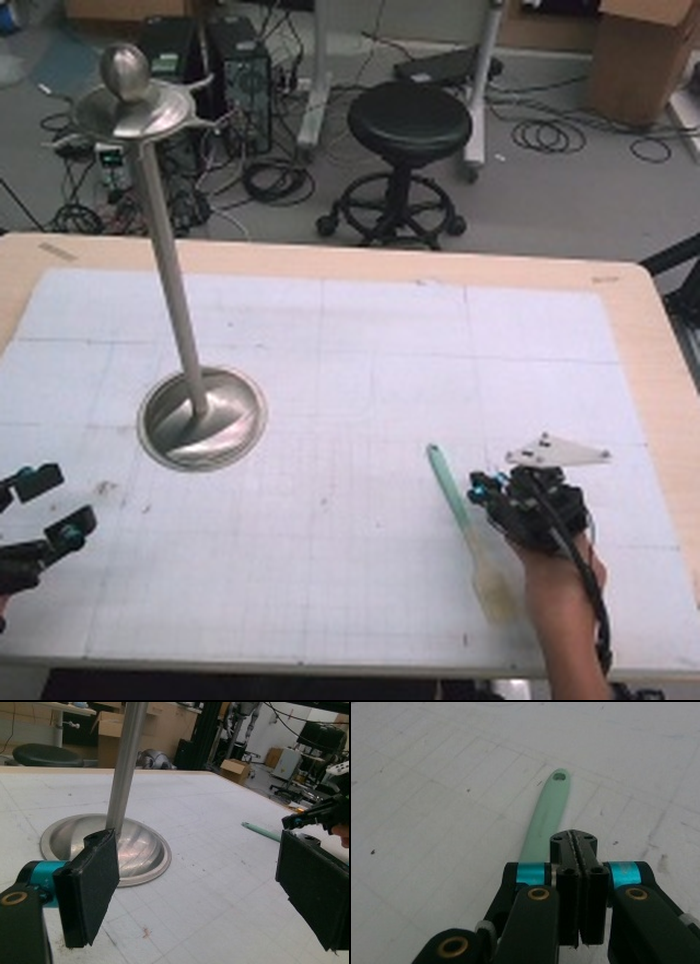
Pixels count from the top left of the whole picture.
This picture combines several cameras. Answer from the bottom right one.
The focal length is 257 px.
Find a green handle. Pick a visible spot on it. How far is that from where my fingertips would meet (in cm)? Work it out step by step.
Where the fingertips would meet: pixel (564, 858), depth ≈ 11.2 cm
Green handle: pixel (545, 813), depth ≈ 14.5 cm
Ahead = object depth - fingertip depth = 14.5 - 11.2 = 3.3 cm
Right of the fingertips ≈ -0.8 cm
Down from the fingertips ≈ -2.3 cm
Straight-line distance = sqrt(ahead^2 + right^2 + down^2) = sqrt(3.3^2 + (-0.8)^2 + (-2.3)^2) = 4.1 cm
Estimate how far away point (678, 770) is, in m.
0.157
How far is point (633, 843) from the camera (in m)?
0.133
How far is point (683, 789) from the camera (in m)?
0.149
